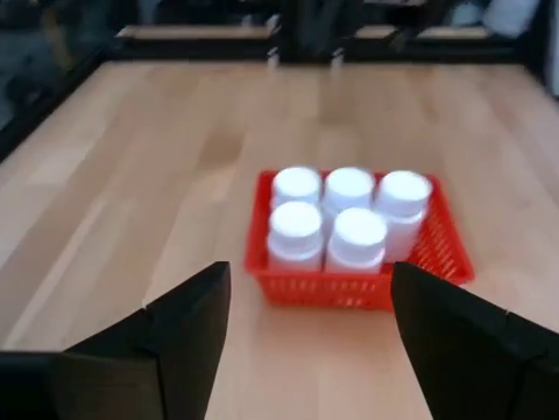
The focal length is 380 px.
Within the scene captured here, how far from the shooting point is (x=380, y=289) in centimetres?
25.6

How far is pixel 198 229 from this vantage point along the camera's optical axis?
1.140ft

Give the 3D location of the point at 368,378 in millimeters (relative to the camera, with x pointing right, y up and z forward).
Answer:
(58, -110, 246)

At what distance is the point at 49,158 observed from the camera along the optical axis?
0.434m

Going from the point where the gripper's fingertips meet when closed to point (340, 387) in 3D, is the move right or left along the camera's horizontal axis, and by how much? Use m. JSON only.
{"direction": "right", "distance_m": 0.033}

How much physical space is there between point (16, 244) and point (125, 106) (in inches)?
10.28

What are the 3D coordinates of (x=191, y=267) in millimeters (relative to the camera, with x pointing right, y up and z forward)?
(-74, -48, 313)

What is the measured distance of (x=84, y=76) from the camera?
23.10 inches

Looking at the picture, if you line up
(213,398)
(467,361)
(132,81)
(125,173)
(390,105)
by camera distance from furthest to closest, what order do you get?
1. (132,81)
2. (390,105)
3. (125,173)
4. (213,398)
5. (467,361)

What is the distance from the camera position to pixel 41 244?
0.333 meters

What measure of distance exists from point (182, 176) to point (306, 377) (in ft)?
0.818

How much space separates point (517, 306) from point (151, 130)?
42.8cm

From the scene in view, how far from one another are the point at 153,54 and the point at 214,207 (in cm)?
39.9

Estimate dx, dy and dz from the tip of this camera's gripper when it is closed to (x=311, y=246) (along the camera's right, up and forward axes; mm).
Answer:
(15, -5, 145)

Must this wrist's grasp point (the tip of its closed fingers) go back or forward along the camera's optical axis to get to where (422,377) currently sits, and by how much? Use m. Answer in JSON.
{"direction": "back", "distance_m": 0.025}

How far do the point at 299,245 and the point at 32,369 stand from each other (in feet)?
0.715

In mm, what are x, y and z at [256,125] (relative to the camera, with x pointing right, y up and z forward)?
(-29, 107, 480)

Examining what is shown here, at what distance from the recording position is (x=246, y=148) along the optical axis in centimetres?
44.3

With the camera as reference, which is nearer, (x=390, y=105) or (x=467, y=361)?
(x=467, y=361)

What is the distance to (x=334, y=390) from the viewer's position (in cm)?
24.0

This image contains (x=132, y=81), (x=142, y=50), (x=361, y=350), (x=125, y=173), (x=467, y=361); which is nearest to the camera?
(x=467, y=361)

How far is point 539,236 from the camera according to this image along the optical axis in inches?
13.34

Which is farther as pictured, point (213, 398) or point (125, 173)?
point (125, 173)

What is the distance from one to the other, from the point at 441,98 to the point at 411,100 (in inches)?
1.73

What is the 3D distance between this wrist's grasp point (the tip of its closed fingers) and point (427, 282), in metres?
0.035

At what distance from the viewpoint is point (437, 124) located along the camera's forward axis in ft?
1.576

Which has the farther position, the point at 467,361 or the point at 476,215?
the point at 476,215
